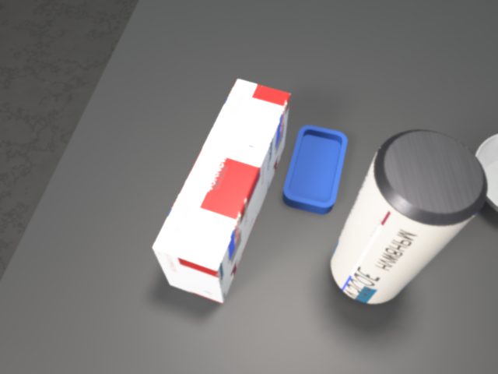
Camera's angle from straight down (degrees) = 30
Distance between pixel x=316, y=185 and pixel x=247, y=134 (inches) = 3
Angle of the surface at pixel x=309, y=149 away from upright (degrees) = 90
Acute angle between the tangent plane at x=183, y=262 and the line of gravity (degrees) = 0
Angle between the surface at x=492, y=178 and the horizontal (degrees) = 0
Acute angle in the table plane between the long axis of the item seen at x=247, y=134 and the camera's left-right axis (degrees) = 70
